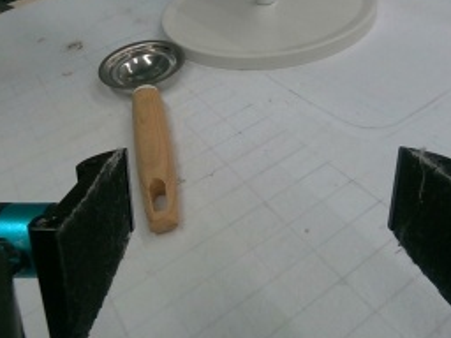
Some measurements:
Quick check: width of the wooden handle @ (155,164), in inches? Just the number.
0.8
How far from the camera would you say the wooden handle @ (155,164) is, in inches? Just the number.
8.9
